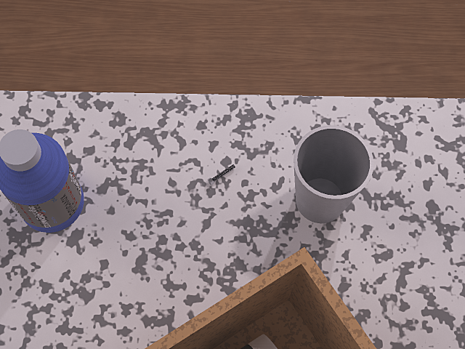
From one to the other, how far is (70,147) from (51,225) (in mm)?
86

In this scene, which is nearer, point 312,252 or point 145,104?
point 312,252

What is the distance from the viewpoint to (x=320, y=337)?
0.626 m

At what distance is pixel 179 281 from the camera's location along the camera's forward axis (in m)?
0.668

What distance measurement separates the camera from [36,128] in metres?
0.723

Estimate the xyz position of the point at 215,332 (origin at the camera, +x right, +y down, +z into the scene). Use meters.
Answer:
(-0.013, 0.122, 0.583)

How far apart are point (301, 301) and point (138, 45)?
48.72 inches

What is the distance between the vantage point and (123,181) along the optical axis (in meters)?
0.703

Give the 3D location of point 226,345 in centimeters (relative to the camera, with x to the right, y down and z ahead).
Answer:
(-0.5, 14.6, 64.4)

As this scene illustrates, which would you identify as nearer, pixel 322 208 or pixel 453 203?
pixel 322 208

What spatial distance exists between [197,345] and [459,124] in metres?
0.338

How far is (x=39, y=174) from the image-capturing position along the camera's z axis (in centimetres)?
59.7

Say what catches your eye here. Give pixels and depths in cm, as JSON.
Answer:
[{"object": "bolt", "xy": [220, 174], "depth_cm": 70.2}, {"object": "bottle", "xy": [39, 181], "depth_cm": 59.9}]

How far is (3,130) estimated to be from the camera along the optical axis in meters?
0.721

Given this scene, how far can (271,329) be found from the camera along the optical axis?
650 mm

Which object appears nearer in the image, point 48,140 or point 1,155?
point 1,155

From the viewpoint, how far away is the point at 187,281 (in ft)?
2.191

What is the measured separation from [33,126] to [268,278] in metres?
0.305
